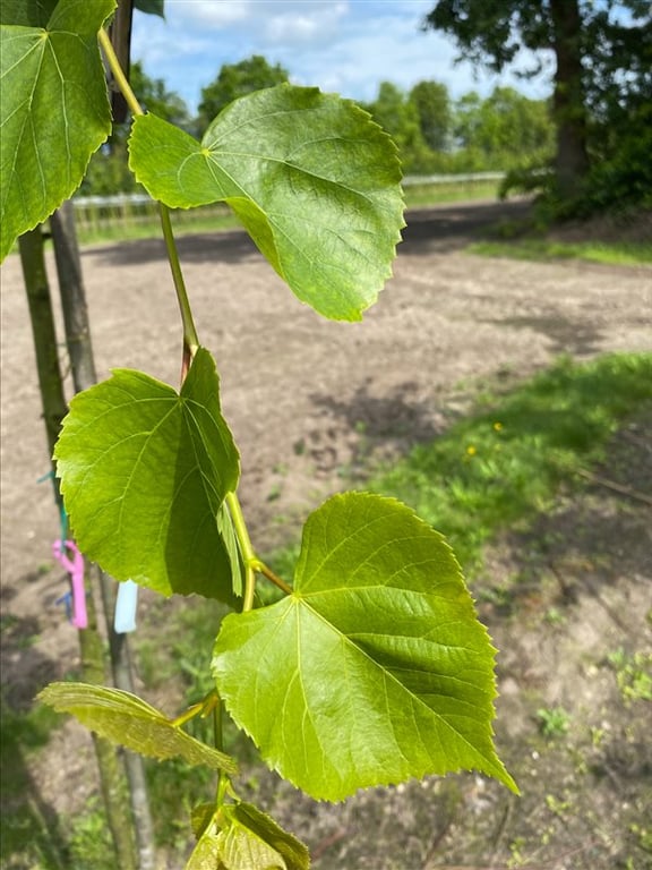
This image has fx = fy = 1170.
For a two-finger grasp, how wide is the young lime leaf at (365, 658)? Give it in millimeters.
75 millimeters wide.
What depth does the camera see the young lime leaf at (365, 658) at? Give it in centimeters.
Somewhere near 31.9 centimeters.
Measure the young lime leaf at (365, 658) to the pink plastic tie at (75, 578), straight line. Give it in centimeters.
31.6 centimeters or so.
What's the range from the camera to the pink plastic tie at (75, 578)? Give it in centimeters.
Roughly 60.2 centimeters.
